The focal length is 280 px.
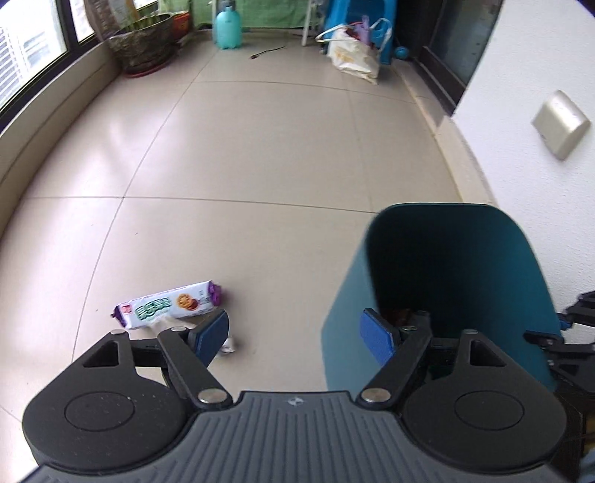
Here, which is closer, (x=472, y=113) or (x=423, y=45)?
(x=472, y=113)

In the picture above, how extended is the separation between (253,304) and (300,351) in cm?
11.6

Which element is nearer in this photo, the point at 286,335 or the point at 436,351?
the point at 436,351

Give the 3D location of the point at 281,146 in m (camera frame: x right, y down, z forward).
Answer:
(-0.035, -0.260, 0.692)

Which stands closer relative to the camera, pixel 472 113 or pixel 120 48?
pixel 472 113

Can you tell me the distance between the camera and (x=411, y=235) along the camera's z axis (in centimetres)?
26.9

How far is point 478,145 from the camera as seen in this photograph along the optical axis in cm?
59.6

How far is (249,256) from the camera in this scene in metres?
0.53

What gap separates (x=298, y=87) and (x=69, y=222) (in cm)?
84.2

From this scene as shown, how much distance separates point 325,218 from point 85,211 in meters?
0.58

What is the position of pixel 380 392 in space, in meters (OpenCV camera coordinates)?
(0.021, 0.036, 0.061)

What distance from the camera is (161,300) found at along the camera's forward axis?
1.337 ft

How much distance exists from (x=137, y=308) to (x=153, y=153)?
0.45 metres

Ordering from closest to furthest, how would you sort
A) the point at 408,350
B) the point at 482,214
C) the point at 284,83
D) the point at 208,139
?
the point at 408,350 → the point at 482,214 → the point at 208,139 → the point at 284,83

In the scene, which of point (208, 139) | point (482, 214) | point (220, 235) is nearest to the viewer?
point (482, 214)

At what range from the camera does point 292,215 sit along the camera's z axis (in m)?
0.58

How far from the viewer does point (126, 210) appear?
0.55m

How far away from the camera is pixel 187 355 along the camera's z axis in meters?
0.08

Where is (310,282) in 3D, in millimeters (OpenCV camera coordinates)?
(28, 64, 509)

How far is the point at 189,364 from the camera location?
73 mm

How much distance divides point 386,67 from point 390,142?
0.68 meters

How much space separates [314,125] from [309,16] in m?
0.80

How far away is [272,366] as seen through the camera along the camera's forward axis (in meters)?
0.43
